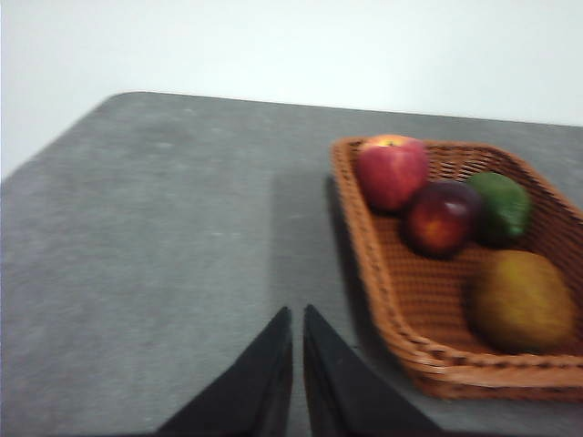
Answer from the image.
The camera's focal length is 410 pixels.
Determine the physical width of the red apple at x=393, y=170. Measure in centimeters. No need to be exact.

Around 6 cm.

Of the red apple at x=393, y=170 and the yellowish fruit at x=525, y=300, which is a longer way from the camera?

The red apple.

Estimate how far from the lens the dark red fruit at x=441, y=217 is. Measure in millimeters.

Around 330 mm.

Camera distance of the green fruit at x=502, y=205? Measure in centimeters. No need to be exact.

Around 35 cm.

